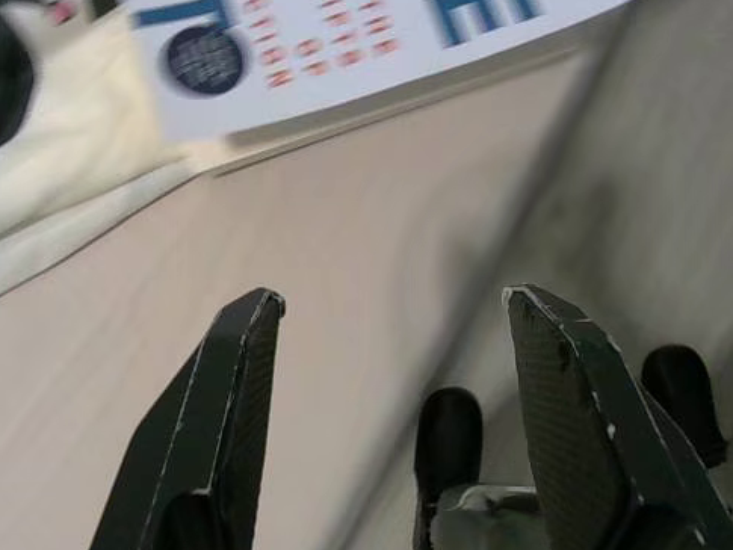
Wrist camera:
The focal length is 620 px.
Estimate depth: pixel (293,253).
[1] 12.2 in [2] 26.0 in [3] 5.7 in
1
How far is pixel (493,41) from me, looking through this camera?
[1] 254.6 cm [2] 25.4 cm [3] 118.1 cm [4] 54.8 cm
2
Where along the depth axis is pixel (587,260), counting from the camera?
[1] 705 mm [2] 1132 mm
1
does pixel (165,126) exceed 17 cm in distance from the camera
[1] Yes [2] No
1
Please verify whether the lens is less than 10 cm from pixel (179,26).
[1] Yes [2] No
2
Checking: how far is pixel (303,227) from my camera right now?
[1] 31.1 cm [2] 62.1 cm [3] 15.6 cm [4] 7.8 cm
1
